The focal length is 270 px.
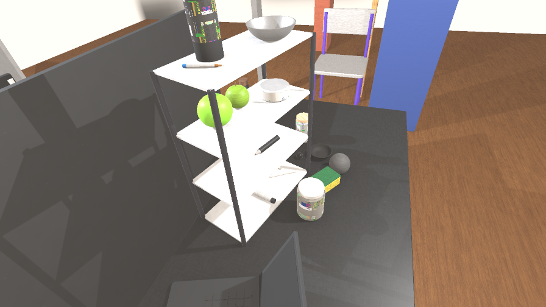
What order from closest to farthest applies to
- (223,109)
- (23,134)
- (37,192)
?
(223,109), (23,134), (37,192)

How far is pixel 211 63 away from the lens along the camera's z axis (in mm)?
569

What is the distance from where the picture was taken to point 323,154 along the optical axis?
106.0 centimetres

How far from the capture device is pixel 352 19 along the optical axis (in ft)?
7.604

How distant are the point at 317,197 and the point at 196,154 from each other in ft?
2.854

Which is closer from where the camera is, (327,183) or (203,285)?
(203,285)

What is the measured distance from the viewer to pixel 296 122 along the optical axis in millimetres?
1080

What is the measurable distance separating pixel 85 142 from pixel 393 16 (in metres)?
1.952

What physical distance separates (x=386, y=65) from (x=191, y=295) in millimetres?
2030

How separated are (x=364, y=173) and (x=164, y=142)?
0.835 m

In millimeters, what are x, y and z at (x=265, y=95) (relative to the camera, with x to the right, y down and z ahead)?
(-21, -156, 739)

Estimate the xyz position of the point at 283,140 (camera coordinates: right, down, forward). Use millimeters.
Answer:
(32, -42, 877)

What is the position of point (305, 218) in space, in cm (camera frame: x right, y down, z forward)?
(9.8, 19.5, 82.3)

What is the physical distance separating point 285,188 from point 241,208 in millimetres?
164

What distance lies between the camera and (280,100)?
741 millimetres

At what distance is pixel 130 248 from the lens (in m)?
1.101

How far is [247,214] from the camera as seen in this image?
0.857 meters

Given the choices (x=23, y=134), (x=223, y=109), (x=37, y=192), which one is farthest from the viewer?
(x=37, y=192)

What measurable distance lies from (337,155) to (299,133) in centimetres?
16.3

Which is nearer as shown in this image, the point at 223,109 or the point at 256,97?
the point at 223,109

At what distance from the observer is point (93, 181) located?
89.2 centimetres

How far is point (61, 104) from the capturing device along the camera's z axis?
2.479ft
